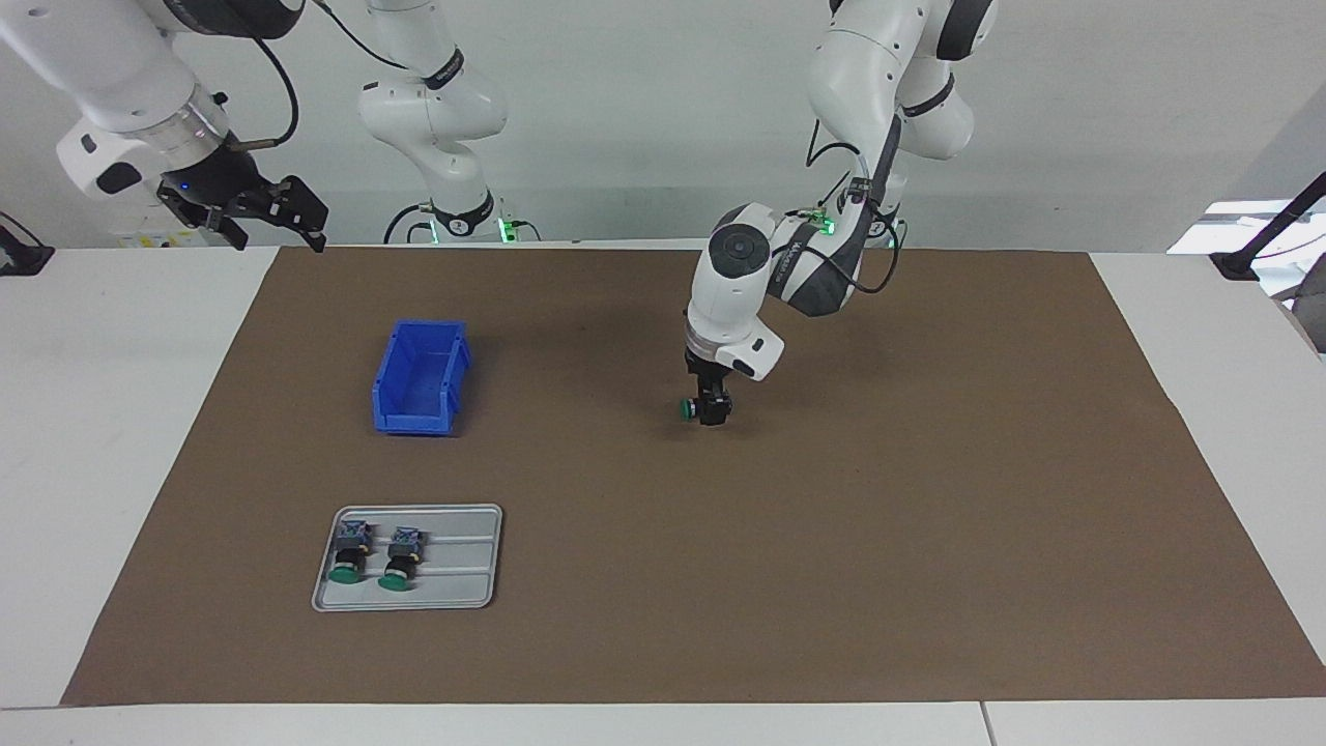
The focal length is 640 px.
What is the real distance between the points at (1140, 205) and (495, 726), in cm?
232.3
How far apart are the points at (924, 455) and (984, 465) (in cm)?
9.2
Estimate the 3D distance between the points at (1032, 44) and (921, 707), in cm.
157.6
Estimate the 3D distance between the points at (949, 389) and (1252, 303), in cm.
68.1
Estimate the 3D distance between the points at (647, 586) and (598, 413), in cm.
28.8
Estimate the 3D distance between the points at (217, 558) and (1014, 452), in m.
1.178
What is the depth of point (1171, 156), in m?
1.857
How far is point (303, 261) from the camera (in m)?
1.207
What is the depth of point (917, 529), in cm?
92.0
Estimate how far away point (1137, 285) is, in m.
1.223
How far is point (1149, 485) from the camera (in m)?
0.973
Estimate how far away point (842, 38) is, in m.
0.744
